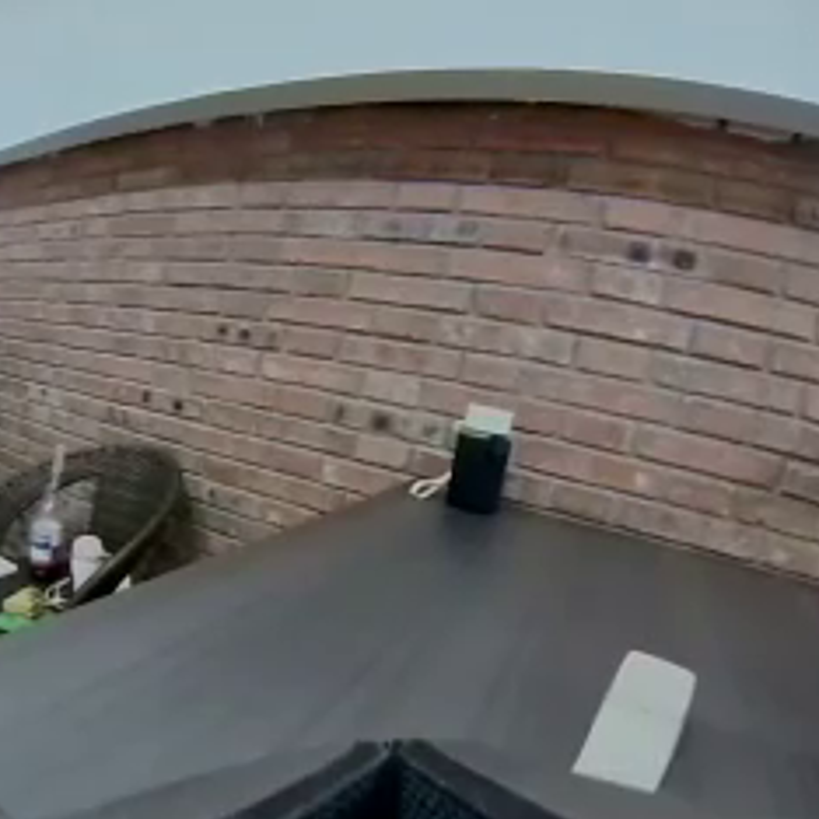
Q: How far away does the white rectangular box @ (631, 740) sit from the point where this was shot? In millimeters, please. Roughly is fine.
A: 261
